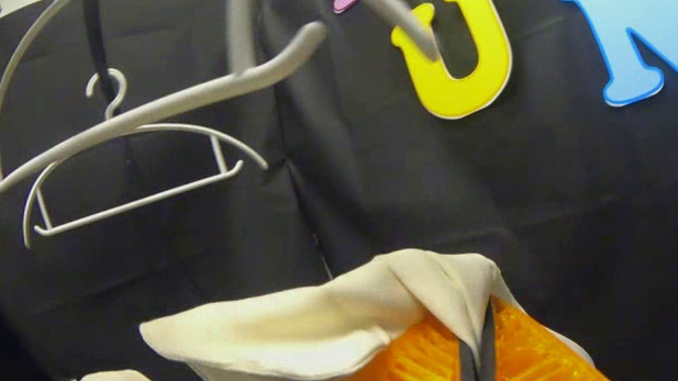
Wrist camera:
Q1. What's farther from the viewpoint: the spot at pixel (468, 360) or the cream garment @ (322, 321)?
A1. Looks like the cream garment @ (322, 321).

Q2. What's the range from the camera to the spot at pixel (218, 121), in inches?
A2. That's 41.1 inches.

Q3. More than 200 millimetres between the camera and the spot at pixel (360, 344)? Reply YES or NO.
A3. NO

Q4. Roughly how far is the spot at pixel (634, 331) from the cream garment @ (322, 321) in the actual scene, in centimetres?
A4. roughly 72.9 centimetres

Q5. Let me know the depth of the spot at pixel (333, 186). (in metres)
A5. About 1.051 metres from the camera.

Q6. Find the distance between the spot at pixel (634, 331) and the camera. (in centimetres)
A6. That's 47.5 centimetres.

